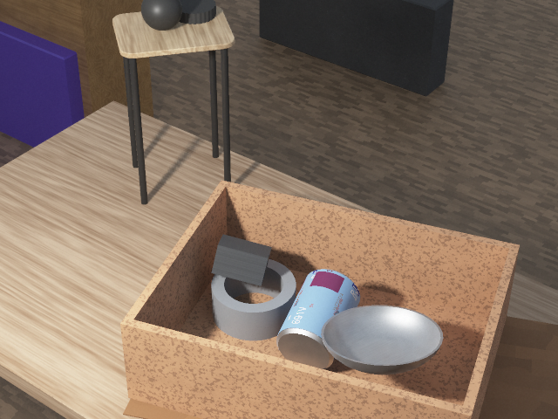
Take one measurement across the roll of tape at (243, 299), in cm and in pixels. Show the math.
True span: about 10.6 cm
Edges: (211, 301), (295, 298)
Apparent span = sqrt((295 - 211)^2 + (301 - 298)^2) = 84 px
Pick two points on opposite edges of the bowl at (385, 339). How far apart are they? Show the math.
True span: about 13.9 cm
Edges: (321, 335), (441, 343)
Apparent span = sqrt((441 - 321)^2 + (343 - 335)^2) = 120 px
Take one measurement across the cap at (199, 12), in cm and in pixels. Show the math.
True span: about 4.7 cm
Edges: (182, 12), (215, 12)
Apparent span = 215 - 182 = 33 px
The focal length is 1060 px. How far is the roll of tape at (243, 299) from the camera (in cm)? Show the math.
Depth = focal length * true span / apparent span = 1060 * 10.6 / 84 = 133.8 cm
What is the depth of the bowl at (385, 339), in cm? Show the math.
Depth = focal length * true span / apparent span = 1060 * 13.9 / 120 = 122.8 cm
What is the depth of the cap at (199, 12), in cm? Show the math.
Depth = focal length * true span / apparent span = 1060 * 4.7 / 33 = 151.0 cm
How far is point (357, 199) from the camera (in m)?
2.71
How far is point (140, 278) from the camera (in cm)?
144.1
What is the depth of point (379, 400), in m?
1.12
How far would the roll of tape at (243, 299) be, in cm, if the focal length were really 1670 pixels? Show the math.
Depth = focal length * true span / apparent span = 1670 * 10.6 / 84 = 210.7 cm
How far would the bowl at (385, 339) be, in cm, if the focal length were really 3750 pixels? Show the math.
Depth = focal length * true span / apparent span = 3750 * 13.9 / 120 = 434.4 cm
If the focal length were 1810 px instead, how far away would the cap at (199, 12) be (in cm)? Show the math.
Depth = focal length * true span / apparent span = 1810 * 4.7 / 33 = 257.8 cm
